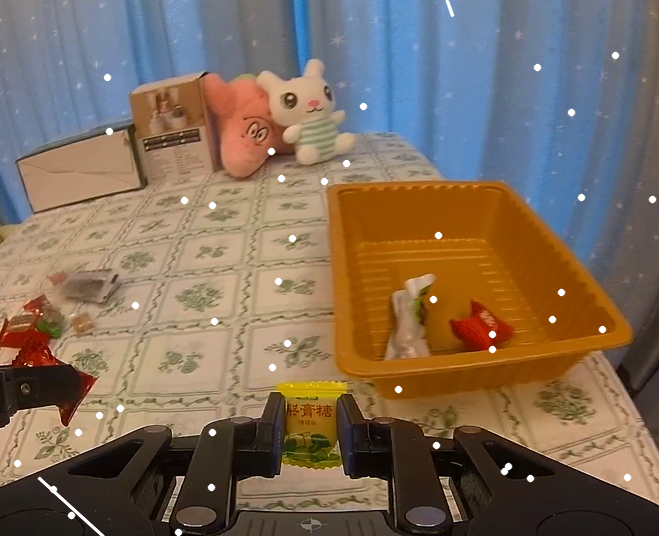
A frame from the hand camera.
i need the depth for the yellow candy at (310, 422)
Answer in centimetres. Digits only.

12.7

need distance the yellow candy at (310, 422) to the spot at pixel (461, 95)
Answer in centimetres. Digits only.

89.6

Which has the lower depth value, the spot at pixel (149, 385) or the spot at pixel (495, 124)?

spot at pixel (149, 385)

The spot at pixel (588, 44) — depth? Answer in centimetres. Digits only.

66.7

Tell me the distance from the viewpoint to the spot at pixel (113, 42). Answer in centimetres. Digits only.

80.8

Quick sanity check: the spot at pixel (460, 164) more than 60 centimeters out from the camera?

yep

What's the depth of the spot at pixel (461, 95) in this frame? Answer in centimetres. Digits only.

82.6

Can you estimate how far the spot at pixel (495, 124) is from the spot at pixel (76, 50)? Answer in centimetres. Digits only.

112.1

